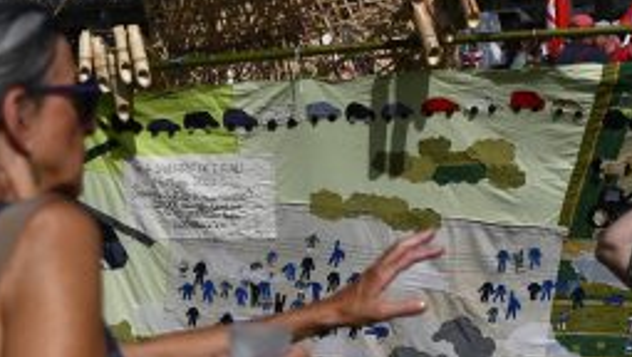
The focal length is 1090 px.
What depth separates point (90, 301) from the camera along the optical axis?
1309 millimetres

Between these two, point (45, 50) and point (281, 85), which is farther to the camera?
point (281, 85)

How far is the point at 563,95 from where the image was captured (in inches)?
158

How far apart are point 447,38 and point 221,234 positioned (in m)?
1.20

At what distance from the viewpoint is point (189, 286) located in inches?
171

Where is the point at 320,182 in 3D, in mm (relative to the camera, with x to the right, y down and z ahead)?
(18, 15, 4180)

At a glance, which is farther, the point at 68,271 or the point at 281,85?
the point at 281,85

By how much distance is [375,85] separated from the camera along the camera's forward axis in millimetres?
4022

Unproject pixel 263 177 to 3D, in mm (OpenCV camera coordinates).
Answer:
(-204, -4, 4239)

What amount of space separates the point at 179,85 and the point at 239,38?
35cm

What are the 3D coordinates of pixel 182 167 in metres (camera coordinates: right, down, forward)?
(-0.52, -0.04, 4.25)

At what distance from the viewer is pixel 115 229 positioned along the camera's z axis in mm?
4272

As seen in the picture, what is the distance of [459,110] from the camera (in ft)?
13.3

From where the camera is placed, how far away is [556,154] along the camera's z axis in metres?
4.05

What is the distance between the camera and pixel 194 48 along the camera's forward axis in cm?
439

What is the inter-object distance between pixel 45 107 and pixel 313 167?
269 cm

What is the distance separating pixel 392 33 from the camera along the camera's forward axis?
403 cm

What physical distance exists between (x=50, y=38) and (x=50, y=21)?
4cm

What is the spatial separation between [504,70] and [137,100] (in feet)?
4.57

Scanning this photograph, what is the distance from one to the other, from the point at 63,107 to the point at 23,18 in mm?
136

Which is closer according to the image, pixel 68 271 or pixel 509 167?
pixel 68 271
